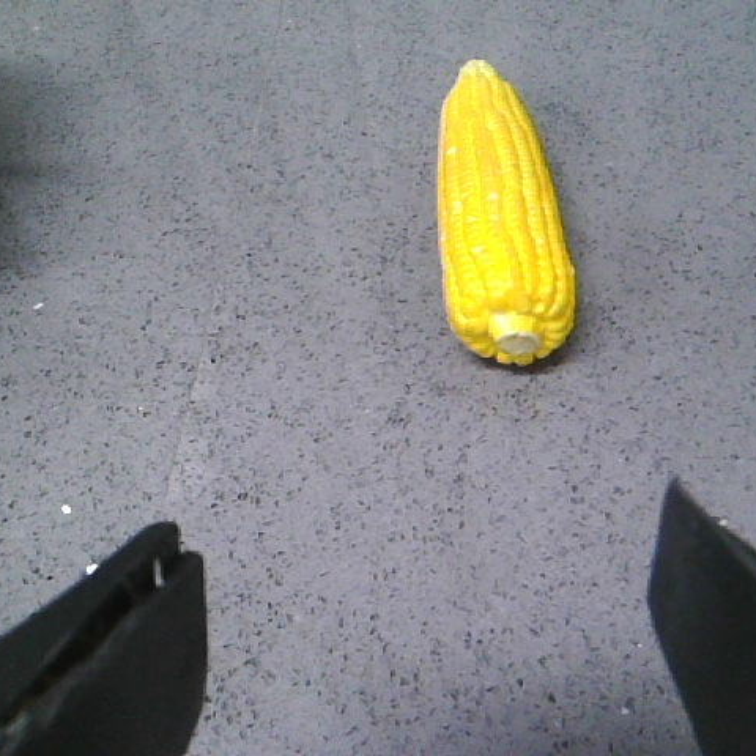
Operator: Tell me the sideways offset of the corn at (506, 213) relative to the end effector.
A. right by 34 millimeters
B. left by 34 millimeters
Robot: A
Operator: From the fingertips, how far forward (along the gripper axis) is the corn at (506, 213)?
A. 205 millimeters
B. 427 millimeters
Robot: A
